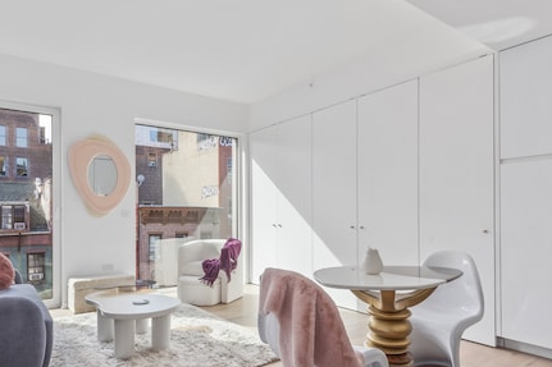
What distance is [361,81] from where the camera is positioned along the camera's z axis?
14.0ft

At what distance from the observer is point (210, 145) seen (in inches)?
226

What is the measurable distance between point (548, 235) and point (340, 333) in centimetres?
221

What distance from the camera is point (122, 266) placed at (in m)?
4.66

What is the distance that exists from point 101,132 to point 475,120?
3860 mm

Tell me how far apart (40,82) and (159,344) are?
10.3 feet

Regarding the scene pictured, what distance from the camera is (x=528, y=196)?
302 cm

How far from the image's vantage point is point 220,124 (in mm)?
5658

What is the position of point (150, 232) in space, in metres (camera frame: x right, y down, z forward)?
(-1.62, 0.63, 5.07)

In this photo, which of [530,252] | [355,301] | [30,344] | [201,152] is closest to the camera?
[30,344]

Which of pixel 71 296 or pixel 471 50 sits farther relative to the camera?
pixel 71 296

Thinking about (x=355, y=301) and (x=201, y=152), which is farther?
(x=201, y=152)

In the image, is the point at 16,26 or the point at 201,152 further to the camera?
the point at 201,152

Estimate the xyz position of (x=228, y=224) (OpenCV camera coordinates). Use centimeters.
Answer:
(-70, 61, 580)

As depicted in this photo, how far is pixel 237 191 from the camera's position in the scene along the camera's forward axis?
5886 millimetres

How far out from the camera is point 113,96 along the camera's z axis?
4752 mm

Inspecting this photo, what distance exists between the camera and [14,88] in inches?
162

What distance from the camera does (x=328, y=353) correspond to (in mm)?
1515

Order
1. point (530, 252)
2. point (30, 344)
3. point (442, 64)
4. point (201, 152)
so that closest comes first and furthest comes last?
point (30, 344) → point (530, 252) → point (442, 64) → point (201, 152)

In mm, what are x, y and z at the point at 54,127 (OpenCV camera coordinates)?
(-2462, -618, 4414)

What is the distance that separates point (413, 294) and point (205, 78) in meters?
3.59

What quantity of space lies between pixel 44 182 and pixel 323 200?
310 centimetres

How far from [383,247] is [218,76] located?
8.83ft
